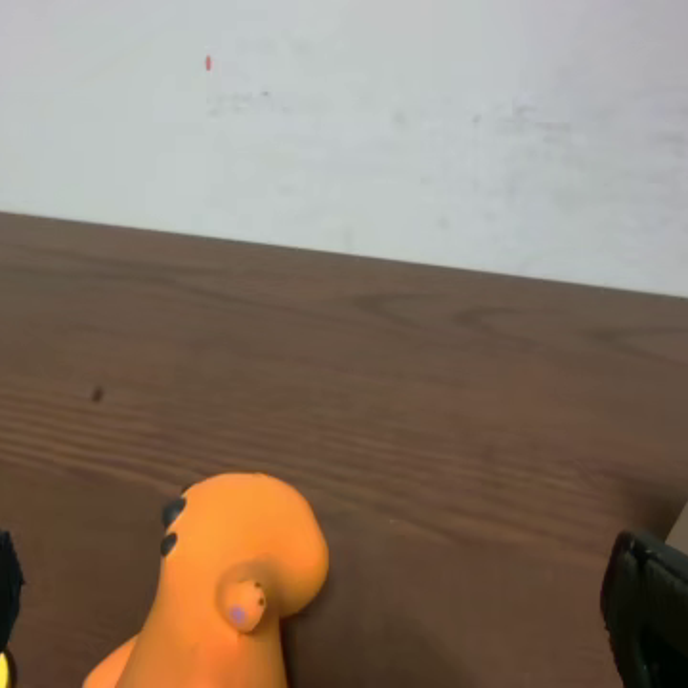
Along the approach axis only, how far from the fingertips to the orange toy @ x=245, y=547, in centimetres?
Approx. 10.4 centimetres.
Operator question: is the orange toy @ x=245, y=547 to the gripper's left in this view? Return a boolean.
true
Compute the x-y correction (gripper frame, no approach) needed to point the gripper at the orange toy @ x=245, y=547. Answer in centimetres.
Left 2.1 centimetres and down 9.8 centimetres.
